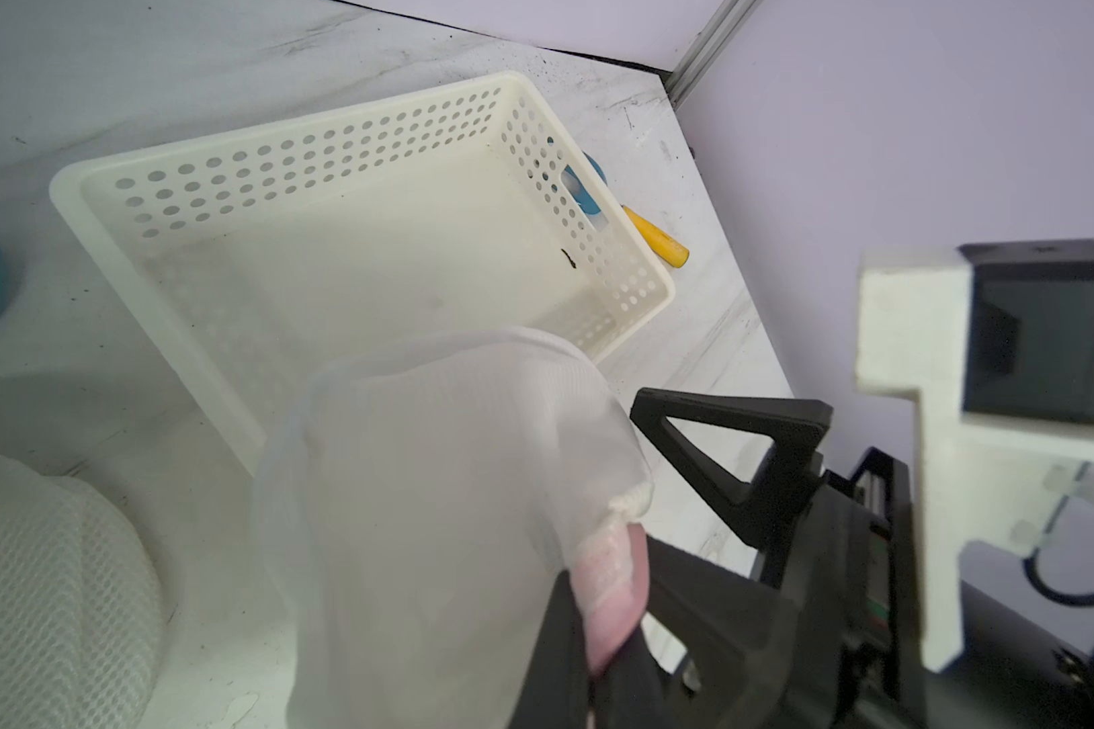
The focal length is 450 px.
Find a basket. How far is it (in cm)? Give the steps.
Location: (291, 243)
Opposite edges: (141, 324), (598, 176)
Span in pixels = √((598 − 141)² + (324 − 176)²) = 480 px
Physical span ≈ 33.8 cm
Distance = focal length × physical span ÷ span in pixels = 450 × 33.8 ÷ 480 = 31.7 cm
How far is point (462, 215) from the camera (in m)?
0.438
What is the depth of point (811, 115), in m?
0.593
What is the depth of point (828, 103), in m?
0.573
